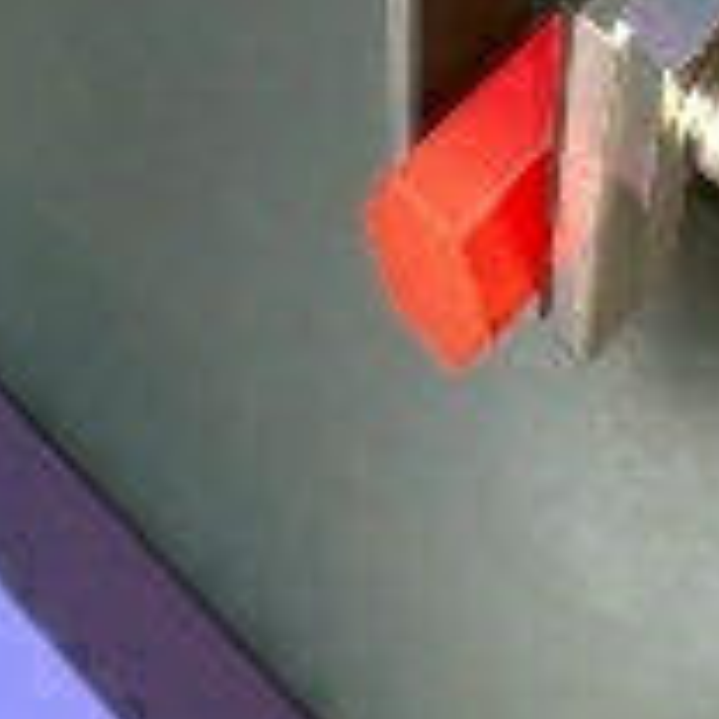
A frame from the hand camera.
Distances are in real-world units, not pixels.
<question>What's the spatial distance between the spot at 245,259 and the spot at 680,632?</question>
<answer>12.1 cm</answer>
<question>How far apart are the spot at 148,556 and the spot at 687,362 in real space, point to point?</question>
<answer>13.4 cm</answer>
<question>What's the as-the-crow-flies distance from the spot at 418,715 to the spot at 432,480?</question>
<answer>3.9 cm</answer>
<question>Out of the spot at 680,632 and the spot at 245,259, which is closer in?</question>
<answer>the spot at 680,632</answer>
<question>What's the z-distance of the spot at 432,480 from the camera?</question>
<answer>23.8 cm</answer>
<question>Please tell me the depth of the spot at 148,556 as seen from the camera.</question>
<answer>26.7 cm</answer>
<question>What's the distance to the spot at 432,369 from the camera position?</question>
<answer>23.9 cm</answer>
